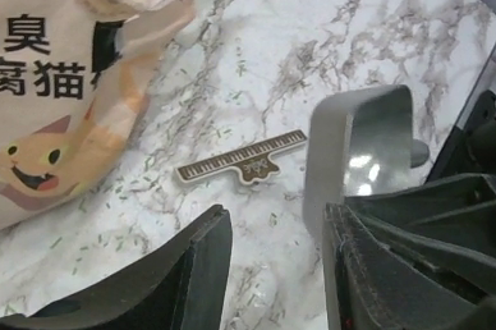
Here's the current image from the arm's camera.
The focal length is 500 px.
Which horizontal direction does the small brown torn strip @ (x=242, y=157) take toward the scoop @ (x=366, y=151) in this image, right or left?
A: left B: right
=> B
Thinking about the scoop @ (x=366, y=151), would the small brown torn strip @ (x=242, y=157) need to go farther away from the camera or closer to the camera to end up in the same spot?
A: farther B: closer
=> B
